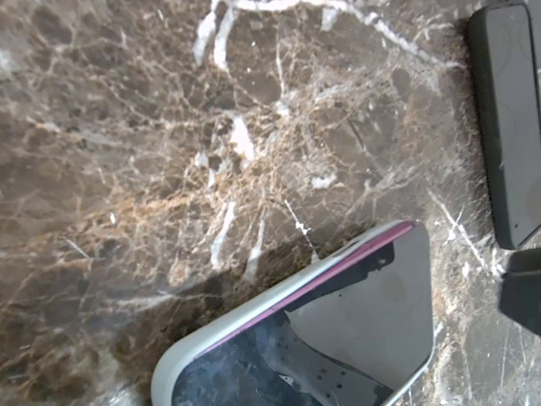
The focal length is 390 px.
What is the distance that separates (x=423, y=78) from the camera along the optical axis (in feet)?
0.773

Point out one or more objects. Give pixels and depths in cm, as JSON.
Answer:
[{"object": "white case", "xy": [160, 383], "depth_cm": 10.9}]

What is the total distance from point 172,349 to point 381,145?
0.463 ft

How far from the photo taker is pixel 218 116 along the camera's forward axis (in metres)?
0.141

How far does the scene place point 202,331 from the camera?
12.1 cm

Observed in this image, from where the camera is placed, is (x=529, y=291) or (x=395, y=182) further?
(x=395, y=182)

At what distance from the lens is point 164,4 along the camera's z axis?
0.129 metres

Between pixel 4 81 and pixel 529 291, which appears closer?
pixel 4 81

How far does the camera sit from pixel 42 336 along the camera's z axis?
96 mm

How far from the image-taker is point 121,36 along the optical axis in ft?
0.388

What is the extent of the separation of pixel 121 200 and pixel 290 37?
0.320ft

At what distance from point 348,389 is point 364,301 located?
0.034 m

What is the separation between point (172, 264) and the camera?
12.4 centimetres

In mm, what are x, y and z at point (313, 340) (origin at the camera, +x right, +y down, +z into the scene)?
(15, 49, 146)

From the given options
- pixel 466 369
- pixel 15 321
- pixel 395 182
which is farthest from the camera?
pixel 466 369

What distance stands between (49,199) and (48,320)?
32mm

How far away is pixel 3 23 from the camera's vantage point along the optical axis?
97 mm

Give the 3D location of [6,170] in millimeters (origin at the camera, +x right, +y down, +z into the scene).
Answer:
(-70, -8, 94)
